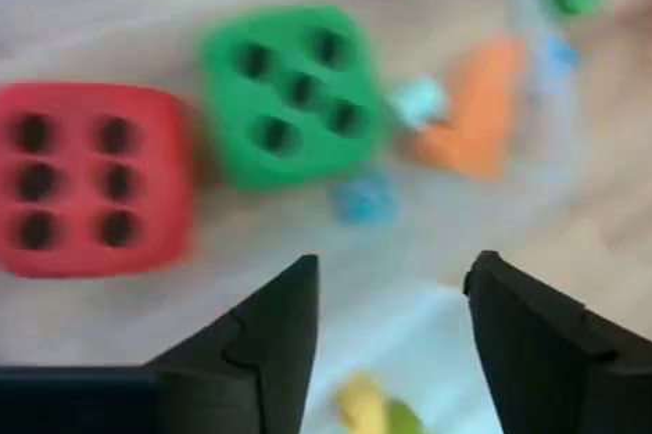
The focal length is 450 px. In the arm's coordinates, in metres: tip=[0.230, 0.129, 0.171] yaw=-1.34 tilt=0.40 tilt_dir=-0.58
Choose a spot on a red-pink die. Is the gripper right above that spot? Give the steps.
Red-pink die: at (79, 176)
Where the gripper would land: (283, 202)
Offset right in the picture: about -0.093 m
Offset up in the picture: about 0.021 m
Picture right, in the arm's axes = (cos(yaw), sin(yaw)) = (cos(-1.34), sin(-1.34)) = (0.229, -0.973)
Picture up, in the arm's axes = (-sin(yaw), cos(yaw)) = (0.973, 0.229)
Move = offset right * picture right + offset up * picture up = -0.093 * (0.229, -0.973) + 0.021 * (0.973, 0.229) = (-0.001, 0.095) m
Goal = tip + move = (0.230, 0.129) + (-0.001, 0.095) = (0.229, 0.224) m
Length of the move = sqrt((-0.001)^2 + 0.095^2) = 0.095 m
Lined up (within 0.02 m)? 0.095 >= 0.02, so no
